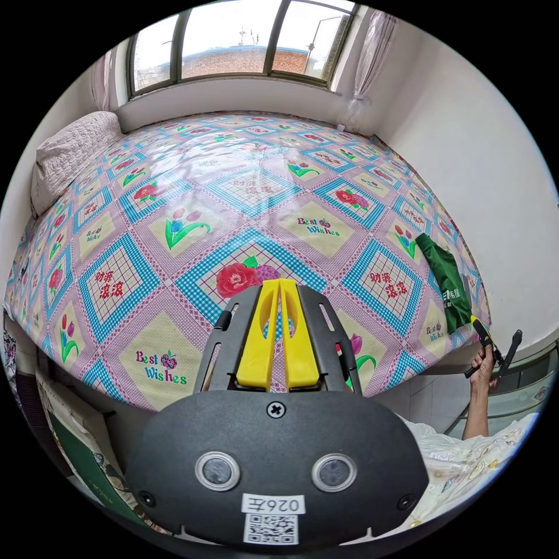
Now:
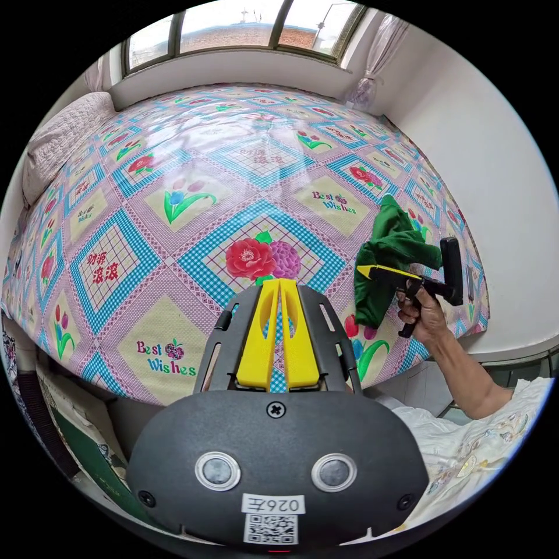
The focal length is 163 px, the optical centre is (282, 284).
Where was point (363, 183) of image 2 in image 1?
[348, 206]
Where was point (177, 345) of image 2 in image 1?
[171, 355]
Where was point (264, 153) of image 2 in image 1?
[255, 184]
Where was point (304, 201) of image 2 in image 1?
[289, 227]
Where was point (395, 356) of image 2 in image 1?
[383, 370]
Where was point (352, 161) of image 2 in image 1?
[339, 185]
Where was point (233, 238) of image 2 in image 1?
[224, 263]
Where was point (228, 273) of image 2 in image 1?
[218, 294]
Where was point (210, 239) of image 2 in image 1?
[203, 264]
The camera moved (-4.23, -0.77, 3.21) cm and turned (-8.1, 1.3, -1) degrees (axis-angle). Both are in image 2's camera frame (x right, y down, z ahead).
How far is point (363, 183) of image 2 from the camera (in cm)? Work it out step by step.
In image 1: (348, 206)
Lens distortion: too large to triangulate
Depth ≈ 46.5 cm
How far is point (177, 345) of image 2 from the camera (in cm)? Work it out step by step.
In image 1: (171, 355)
Lens distortion: too large to triangulate
Depth ≈ 24.6 cm
